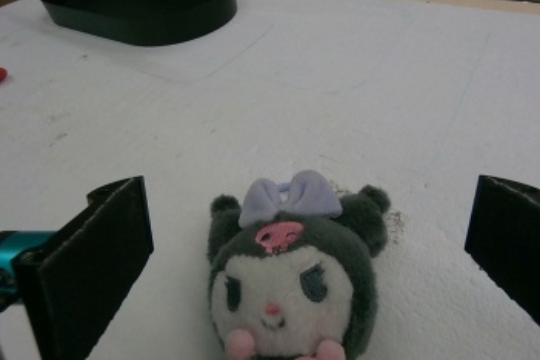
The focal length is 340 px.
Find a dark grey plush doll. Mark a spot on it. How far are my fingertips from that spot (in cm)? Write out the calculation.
Where the fingertips would meet: at (298, 194), depth ≈ 11.2 cm
Dark grey plush doll: at (293, 271), depth ≈ 10.9 cm
Ahead = object depth - fingertip depth = 10.9 - 11.2 = -0.3 cm
Right of the fingertips ≈ -0.2 cm
Down from the fingertips ≈ 2.5 cm
Distance = sqrt(ahead^2 + right^2 + down^2) = sqrt((-0.3)^2 + (-0.2)^2 + 2.5^2) = 2.5 cm
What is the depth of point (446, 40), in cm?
30.2
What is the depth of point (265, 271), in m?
0.11
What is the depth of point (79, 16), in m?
0.39
